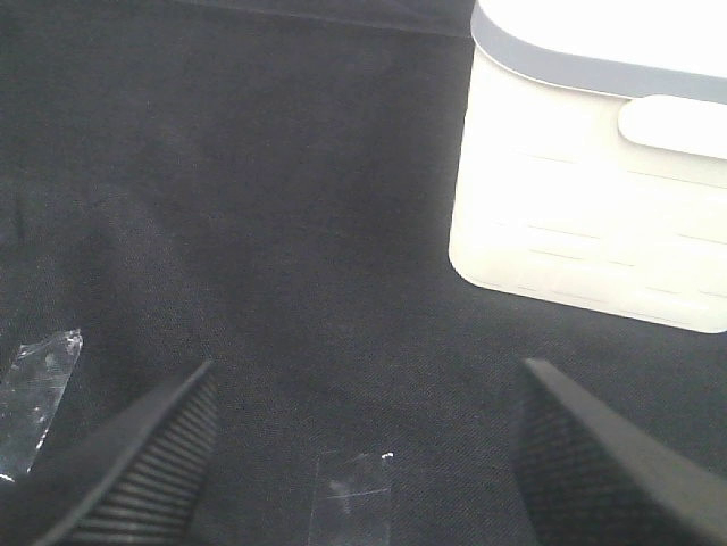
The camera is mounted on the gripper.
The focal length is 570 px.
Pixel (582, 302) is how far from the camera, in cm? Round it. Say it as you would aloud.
forty-two centimetres
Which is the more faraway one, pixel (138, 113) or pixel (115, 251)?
pixel (138, 113)
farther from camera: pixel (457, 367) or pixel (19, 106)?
pixel (19, 106)
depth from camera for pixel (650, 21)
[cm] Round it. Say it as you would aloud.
twenty-eight centimetres
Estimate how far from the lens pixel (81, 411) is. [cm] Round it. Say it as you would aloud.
thirty-six centimetres
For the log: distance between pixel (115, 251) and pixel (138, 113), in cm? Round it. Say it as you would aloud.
eighteen centimetres
